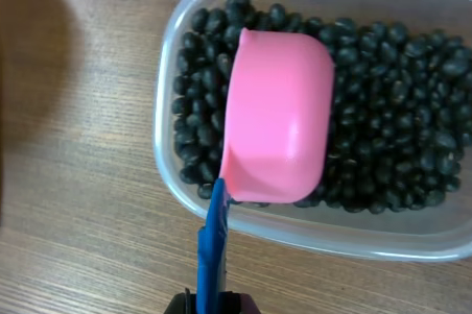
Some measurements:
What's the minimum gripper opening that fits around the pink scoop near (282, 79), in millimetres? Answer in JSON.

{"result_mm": 40}

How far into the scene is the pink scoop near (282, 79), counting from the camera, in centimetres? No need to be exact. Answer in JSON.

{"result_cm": 13}

